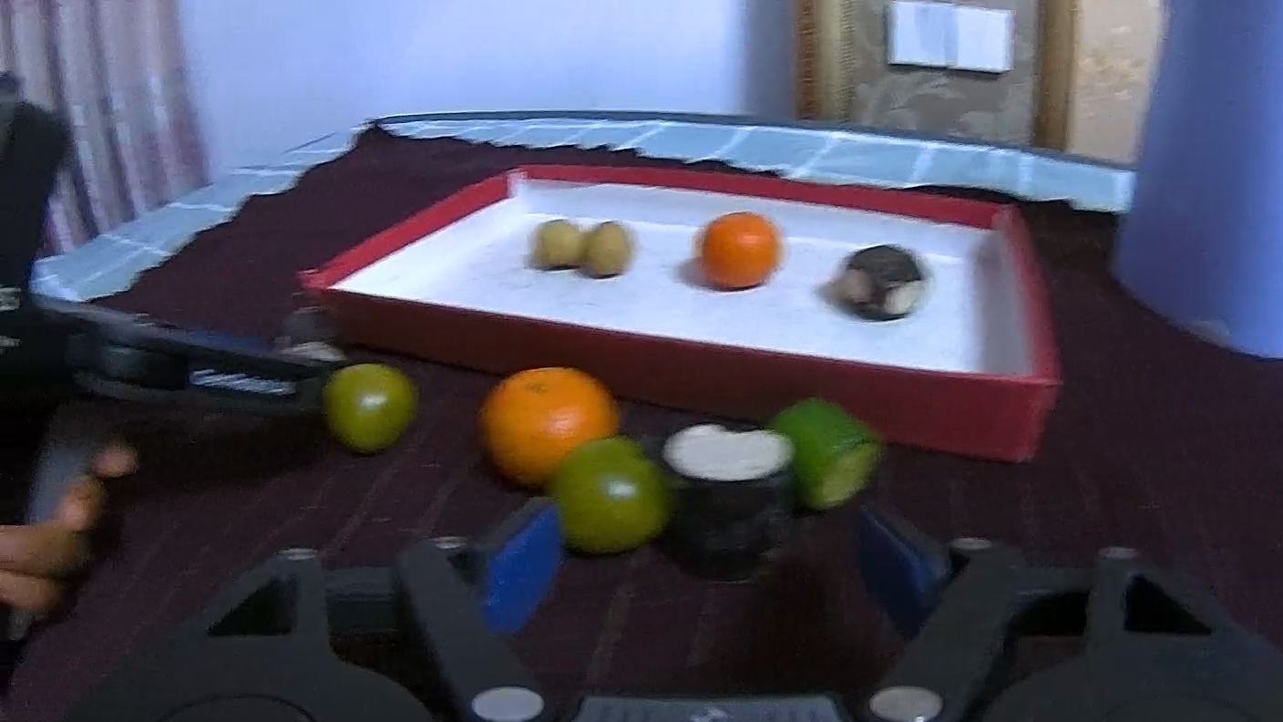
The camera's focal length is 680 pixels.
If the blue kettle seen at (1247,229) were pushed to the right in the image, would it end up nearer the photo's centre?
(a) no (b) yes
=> (a)
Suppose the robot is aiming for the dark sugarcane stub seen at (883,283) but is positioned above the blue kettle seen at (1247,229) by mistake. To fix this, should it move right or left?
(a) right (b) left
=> (b)
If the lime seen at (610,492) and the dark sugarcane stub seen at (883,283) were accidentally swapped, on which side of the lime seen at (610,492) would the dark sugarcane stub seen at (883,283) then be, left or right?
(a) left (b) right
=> (a)
